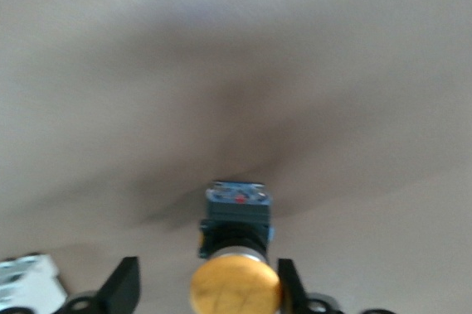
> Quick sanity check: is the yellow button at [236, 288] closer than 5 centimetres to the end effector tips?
Yes.
